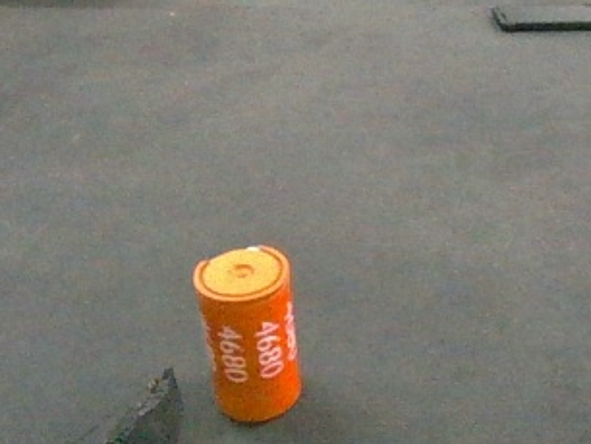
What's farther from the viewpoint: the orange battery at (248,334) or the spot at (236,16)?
The spot at (236,16) is further away.
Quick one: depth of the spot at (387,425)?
It's 39.0 centimeters away.
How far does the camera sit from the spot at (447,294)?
The spot at (447,294) sits about 48.6 centimeters away.
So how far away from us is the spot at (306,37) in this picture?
About 97.9 centimeters from the camera.
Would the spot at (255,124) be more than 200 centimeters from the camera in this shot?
no
